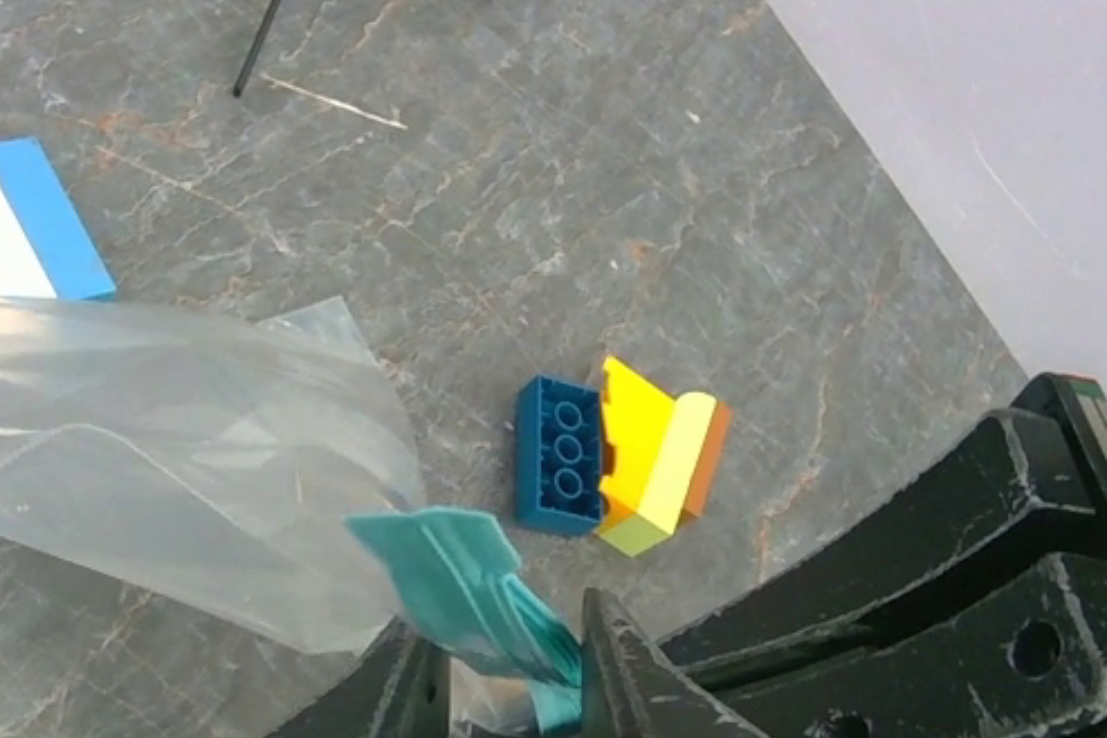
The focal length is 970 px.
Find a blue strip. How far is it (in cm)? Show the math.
Pixel: (16, 160)
Endpoints: (6, 143), (90, 299)
Size in the image = √((90 - 6)² + (299 - 143)²) = 177 px
Physical size ≈ 6.3 cm
Distance from the camera = focal length × physical size / size in the image = 970 × 6.3 / 177 = 34.5 cm
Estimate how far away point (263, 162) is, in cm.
41.7
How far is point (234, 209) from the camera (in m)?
0.402
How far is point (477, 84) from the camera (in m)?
0.499
